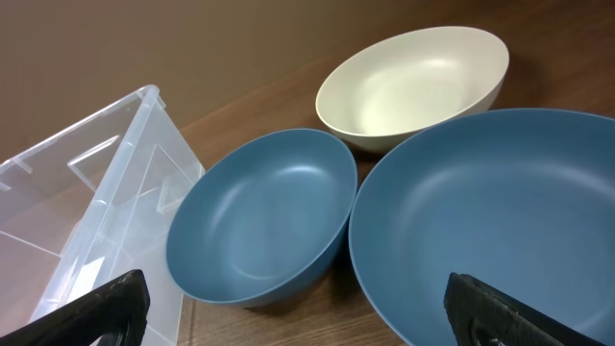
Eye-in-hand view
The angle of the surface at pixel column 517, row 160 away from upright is 48°.
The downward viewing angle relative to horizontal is 39°.
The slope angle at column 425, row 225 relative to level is 1°.
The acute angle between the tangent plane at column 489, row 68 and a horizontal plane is 62°.
